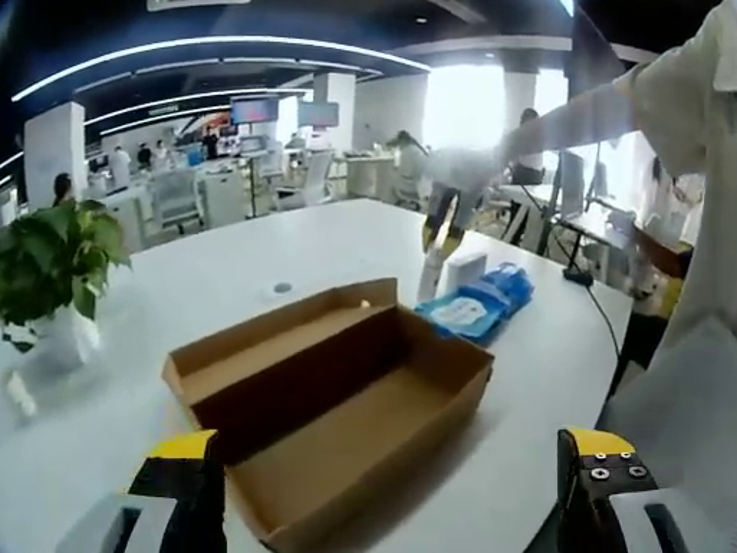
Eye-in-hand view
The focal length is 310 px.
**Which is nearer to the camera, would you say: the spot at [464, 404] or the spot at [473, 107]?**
The spot at [464, 404].

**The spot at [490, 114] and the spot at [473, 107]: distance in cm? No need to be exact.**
36cm.

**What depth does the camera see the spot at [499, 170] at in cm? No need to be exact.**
42cm.

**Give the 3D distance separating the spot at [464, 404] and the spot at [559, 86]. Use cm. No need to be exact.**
529cm.

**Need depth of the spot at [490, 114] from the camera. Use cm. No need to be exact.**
447cm.

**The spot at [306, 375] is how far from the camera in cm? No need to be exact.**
33cm.

